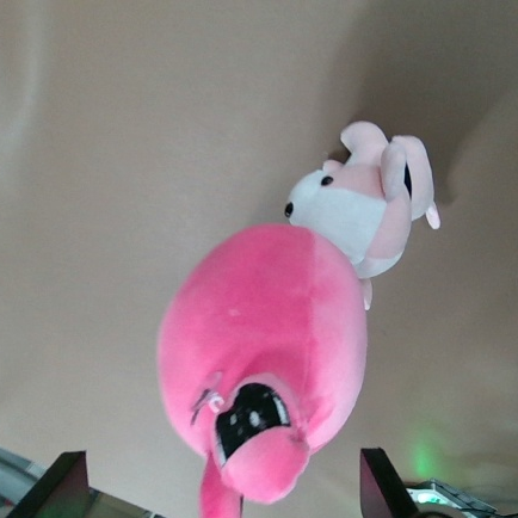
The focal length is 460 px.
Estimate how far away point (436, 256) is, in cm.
57.7
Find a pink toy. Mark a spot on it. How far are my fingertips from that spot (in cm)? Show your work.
Where the fingertips would meet: pixel (224, 456), depth ≈ 16.4 cm
Pink toy: pixel (264, 331), depth ≈ 28.4 cm
Forward = object depth - fingertip depth = 28.4 - 16.4 = 12.0 cm
Right of the fingertips ≈ 1.7 cm
Down from the fingertips ≈ -3.4 cm
Straight-line distance = √(forward² + right² + down²) = √(12.0² + 1.7² + (-3.4)²) = 12.6 cm
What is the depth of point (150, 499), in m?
1.313
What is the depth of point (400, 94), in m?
0.464
